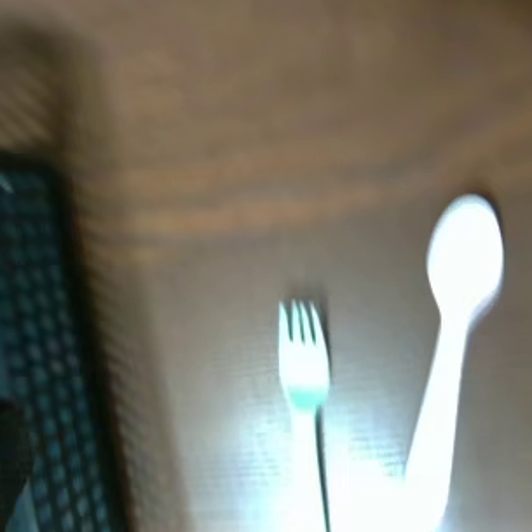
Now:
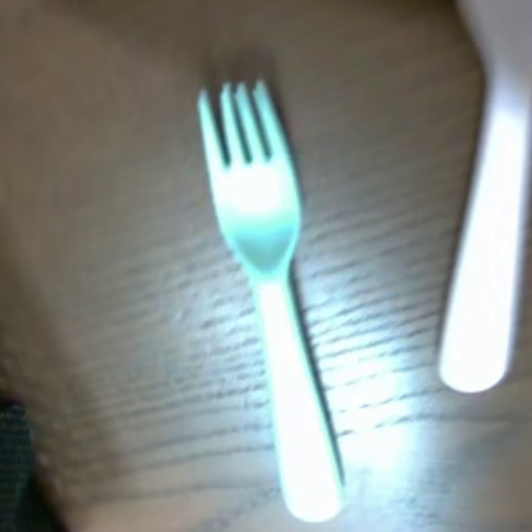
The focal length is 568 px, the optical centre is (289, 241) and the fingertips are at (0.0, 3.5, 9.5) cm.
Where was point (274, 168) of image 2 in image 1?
[316, 348]
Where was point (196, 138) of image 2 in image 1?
[275, 324]
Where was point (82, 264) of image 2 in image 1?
[195, 384]
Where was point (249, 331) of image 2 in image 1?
[285, 443]
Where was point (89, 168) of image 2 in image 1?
[214, 328]
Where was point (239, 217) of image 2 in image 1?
[291, 375]
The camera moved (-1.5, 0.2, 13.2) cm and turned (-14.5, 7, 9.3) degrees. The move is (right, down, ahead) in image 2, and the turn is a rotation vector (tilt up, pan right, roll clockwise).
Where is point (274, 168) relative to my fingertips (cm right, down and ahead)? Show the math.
In image 1: (316, 348)
Lens distortion: small, but the point shifts too little to triangulate reliably
Depth ≈ 16.9 cm
Right of the camera = (x − centre x) × depth / focal length = (274 − 289) × 16.9 / 568 = -0.4 cm
Down from the camera = (y − centre y) × depth / focal length = (168 − 241) × 16.9 / 568 = -2.2 cm
Offset = (right, down, depth) − fingertips = (-0.4, -2.2, 16.9) − (0.0, 3.5, 9.5) = (-0.4, -5.7, 7.4) cm
If I closed now, would that point be between the fingertips? no
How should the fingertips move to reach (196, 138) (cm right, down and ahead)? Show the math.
In image 1: (275, 324)
Lens distortion: small
With the camera's turn undone = (275, 324) rotated by (14.5, -7, -9.3) degrees = (207, 187)
Parallax in y = 187 − 138 = 49 px
Pixels from centre = 187 − 241 = -54 px
Depth = (focal length × move down − pixels from centre × move ahead) / parallax = (568 × 0.2 − (-54) × 13.2) / 49 = (113.6 − (-712.8)) / 49 = 826.4 / 49 = 16.9 cm
Right of the camera = (x − centre x) × depth / focal length = (196 − 289) × 16.9 / 568 = -2.8 cm
Down from the camera = (y − centre y) × depth / focal length = (138 − 241) × 16.9 / 568 = -3.1 cm
Offset = (right, down, depth) − fingertips = (-2.8, -3.1, 16.9) − (0.0, 3.5, 9.5) = (-2.8, -6.6, 7.4) cm
If I closed now, would that point be between the fingertips? no
